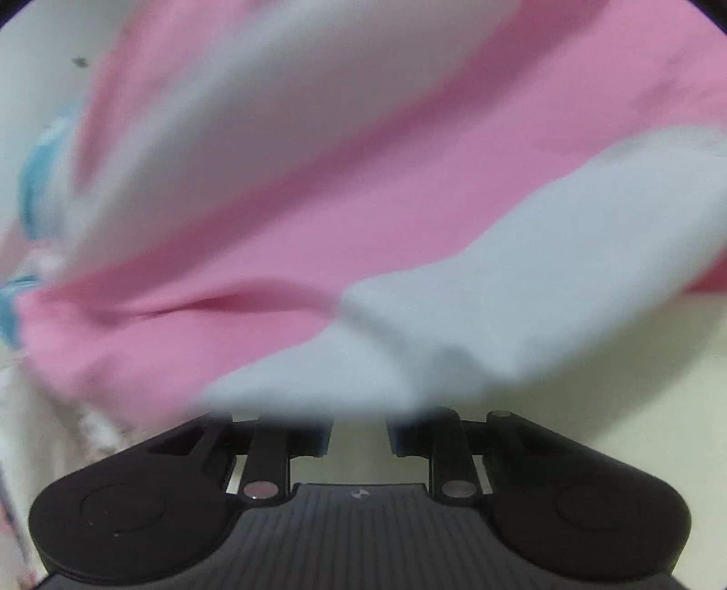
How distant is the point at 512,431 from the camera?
3.01 inches

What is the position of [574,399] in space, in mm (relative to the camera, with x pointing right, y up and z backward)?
(99, -40, -133)

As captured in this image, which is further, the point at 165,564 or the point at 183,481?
the point at 183,481

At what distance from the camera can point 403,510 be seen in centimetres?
5.0

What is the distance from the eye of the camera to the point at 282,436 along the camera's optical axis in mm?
76

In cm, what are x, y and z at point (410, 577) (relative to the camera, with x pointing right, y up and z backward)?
(0.7, -3.7, -3.6)

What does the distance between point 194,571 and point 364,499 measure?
0.104 ft

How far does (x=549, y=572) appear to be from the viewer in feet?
0.107

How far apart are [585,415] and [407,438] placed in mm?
102

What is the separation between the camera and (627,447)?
4.25 inches

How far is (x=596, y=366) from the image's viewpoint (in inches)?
5.13

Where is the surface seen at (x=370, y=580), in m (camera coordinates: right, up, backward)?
(0.001, -0.037, -0.037)

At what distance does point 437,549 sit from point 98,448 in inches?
14.96

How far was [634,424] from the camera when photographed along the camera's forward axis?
0.111 metres

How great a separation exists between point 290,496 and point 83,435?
14.67 inches

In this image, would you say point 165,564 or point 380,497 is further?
point 380,497

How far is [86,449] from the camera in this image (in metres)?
0.259

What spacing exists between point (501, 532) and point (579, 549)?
0.014 metres

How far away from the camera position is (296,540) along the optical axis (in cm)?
4.3
